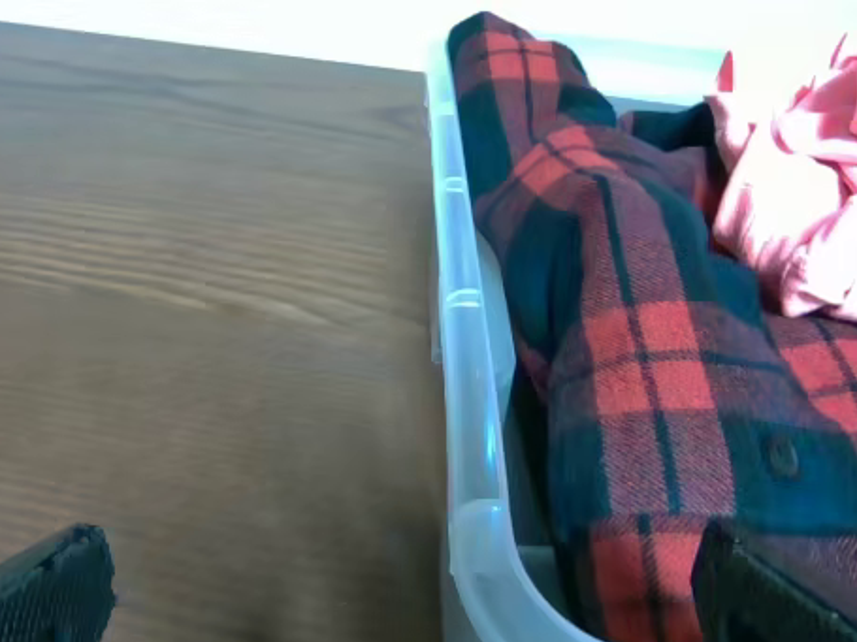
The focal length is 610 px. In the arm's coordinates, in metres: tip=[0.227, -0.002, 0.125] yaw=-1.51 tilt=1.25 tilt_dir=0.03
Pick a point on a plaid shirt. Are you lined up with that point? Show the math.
Plaid shirt: at (669, 358)
Spot straight below the gripper: below the picture
Gap right in the picture: about 0.070 m
Gap up in the picture: about 0.058 m
Picture right, in the arm's axes = (cos(yaw), sin(yaw)) = (cos(-1.51), sin(-1.51)) = (0.061, -0.998)
Picture up, in the arm's axes = (-sin(yaw), cos(yaw)) = (0.998, 0.061)
Move = gap right * picture right + gap up * picture up = 0.070 * (0.061, -0.998) + 0.058 * (0.998, 0.061) = (0.062, -0.066) m
Goal = tip + move = (0.227, -0.002) + (0.062, -0.066) = (0.289, -0.068) m
Length of the move = sqrt(0.062^2 + (-0.066)^2) = 0.091 m
Lined up (within 0.02 m)? 0.091 >= 0.02, so no
